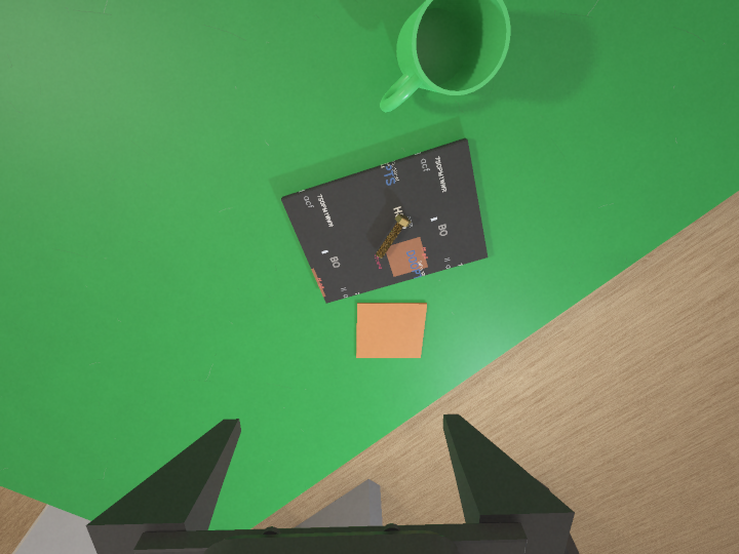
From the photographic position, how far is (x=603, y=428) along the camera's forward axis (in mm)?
1796

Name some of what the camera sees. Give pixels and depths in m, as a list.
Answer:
- book (370, 210): 0.427 m
- mug (450, 48): 0.360 m
- tile (390, 329): 0.517 m
- bolt (393, 234): 0.429 m

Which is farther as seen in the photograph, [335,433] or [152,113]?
[335,433]

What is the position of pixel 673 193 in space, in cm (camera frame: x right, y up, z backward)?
(35.7, 9.8, -44.1)

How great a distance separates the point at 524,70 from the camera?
0.37 m

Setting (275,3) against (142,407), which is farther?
(142,407)

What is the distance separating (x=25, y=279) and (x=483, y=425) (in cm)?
174.9

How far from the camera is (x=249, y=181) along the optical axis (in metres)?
0.42

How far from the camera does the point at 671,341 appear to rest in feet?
5.09

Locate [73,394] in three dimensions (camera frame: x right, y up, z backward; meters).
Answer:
(-0.438, -0.174, -0.557)

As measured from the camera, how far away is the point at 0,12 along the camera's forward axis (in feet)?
1.11

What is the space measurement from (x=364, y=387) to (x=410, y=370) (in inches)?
2.91

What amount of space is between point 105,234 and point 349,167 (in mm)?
297

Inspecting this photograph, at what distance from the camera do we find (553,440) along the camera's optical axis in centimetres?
182.6

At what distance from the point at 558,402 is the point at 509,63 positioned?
66.97 inches

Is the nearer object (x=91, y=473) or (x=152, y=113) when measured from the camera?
(x=152, y=113)

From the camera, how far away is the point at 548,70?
1.230 feet

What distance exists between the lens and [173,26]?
1.137 feet
